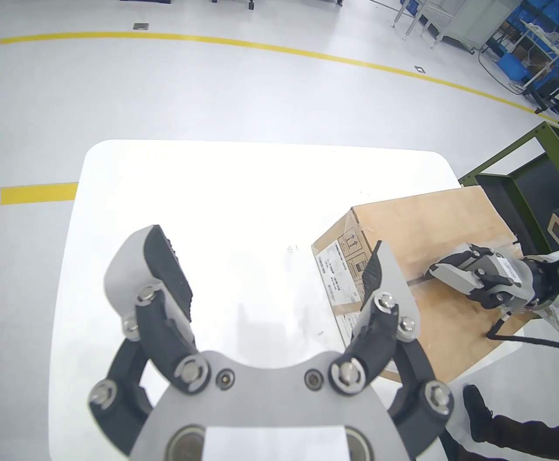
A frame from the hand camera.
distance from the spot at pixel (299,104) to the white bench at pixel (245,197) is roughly 1.458 m
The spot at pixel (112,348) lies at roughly 0.305 m from the camera.
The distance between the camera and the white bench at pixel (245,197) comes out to 0.452 m.
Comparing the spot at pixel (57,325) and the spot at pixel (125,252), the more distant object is the spot at pixel (57,325).
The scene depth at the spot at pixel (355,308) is 0.326 m.
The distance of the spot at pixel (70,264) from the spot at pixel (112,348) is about 0.160 m.
